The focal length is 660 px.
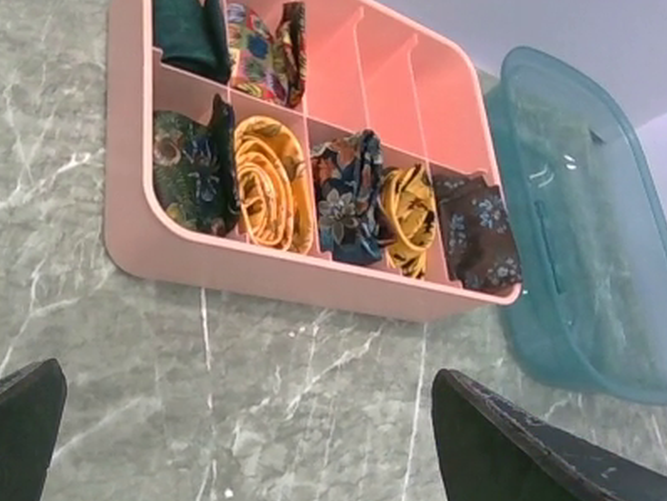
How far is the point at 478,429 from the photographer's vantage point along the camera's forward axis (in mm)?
119

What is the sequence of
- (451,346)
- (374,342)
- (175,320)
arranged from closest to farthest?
1. (175,320)
2. (374,342)
3. (451,346)

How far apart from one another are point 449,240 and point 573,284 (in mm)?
276

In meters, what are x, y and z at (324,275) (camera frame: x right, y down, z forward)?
(-0.006, 0.016, 0.404)

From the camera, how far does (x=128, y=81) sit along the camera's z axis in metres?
0.383

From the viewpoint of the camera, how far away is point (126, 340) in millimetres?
377

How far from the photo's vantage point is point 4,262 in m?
0.348

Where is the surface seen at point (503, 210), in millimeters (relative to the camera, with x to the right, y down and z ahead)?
(127, -29, 512)

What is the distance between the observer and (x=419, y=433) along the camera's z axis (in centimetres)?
50.3

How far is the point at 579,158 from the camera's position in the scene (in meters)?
0.802

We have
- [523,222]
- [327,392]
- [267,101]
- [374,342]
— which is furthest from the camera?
[523,222]

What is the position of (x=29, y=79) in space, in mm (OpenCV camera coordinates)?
(-190, -107, 402)

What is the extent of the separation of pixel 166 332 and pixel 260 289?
0.069 metres

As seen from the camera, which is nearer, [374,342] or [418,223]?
[418,223]

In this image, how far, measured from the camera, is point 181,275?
39.3cm

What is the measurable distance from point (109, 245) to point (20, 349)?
0.262 feet

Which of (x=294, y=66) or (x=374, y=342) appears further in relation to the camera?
(x=374, y=342)

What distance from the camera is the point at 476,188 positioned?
0.513 meters

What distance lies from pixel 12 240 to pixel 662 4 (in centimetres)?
65.4

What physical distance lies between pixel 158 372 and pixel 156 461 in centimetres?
5.3

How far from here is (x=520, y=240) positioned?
24.15 inches

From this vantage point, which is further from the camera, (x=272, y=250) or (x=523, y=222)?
(x=523, y=222)

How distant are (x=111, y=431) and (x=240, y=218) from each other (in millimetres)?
140
